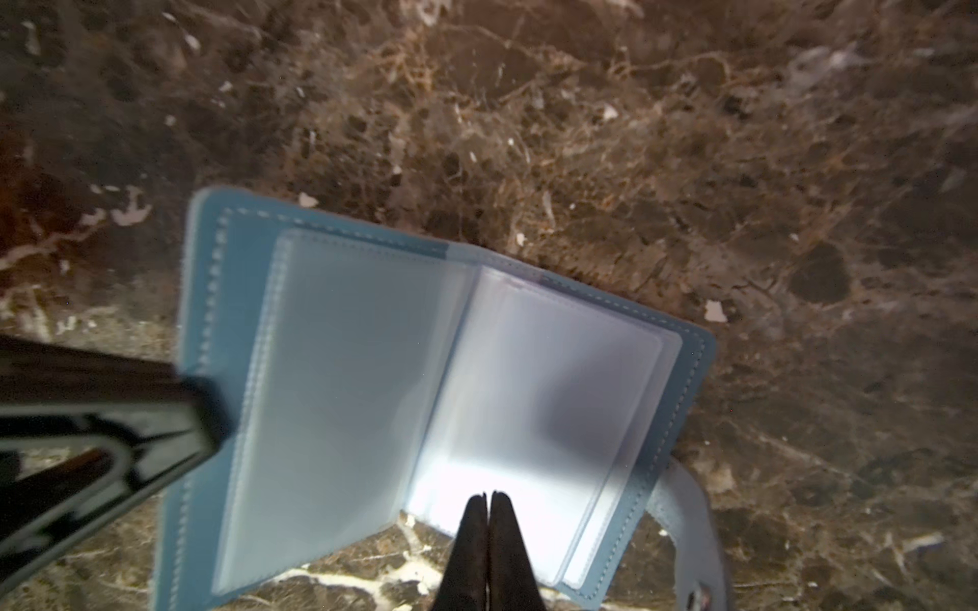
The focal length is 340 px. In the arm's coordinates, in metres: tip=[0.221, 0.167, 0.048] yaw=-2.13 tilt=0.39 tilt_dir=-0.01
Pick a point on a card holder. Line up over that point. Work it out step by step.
Card holder: pixel (548, 412)
Going straight down, the gripper lands at: (501, 448)
Offset right in the image: about 0.017 m
Offset up in the image: about 0.015 m
Image right, in the arm's axes = (cos(yaw), sin(yaw)) = (cos(-2.13), sin(-2.13)) = (-0.531, -0.848)
Image up, in the arm's axes = (-sin(yaw), cos(yaw)) = (0.848, -0.531)
Move = offset right * image right + offset up * image up = 0.017 * (-0.531, -0.848) + 0.015 * (0.848, -0.531) = (0.004, -0.022) m
New position = tip + move = (0.221, 0.167) + (0.004, -0.022) = (0.225, 0.145) m
Length of the move = sqrt(0.004^2 + (-0.022)^2) = 0.022 m
Lined up before the move (within 0.02 m)? 0.022 >= 0.02, so no
